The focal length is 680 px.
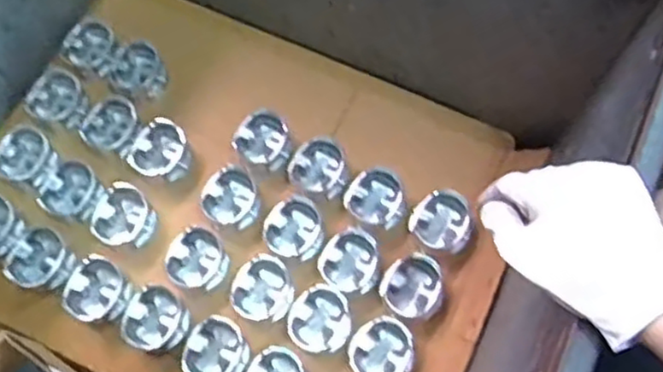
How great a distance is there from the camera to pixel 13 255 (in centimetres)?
83.1

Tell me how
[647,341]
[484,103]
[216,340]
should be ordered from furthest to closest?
[484,103] > [216,340] > [647,341]

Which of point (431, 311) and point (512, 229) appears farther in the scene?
point (431, 311)

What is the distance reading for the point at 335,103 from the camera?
944 millimetres

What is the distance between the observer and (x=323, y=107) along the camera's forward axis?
0.947 meters

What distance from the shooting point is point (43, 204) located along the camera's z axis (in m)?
0.848

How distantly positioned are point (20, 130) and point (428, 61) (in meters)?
0.546

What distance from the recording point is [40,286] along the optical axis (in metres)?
0.820

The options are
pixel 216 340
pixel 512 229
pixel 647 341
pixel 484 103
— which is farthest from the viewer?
pixel 484 103

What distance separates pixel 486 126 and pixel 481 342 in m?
0.305

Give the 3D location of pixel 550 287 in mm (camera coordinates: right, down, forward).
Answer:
(137, 64, 424)

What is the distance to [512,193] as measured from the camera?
1.507ft

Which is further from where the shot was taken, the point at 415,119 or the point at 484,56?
the point at 415,119

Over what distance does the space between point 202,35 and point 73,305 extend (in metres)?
0.420

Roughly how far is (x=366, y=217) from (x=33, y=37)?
519mm

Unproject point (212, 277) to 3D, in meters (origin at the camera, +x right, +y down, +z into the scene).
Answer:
(-0.146, 0.113, 0.828)

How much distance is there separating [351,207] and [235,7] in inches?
13.42

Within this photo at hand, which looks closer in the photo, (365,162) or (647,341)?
(647,341)

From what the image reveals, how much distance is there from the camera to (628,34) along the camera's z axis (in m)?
0.641

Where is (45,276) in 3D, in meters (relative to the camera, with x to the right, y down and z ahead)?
(-0.350, 0.111, 0.828)

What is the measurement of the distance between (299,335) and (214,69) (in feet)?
1.324

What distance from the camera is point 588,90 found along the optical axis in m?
0.749

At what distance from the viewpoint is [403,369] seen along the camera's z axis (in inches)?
30.94
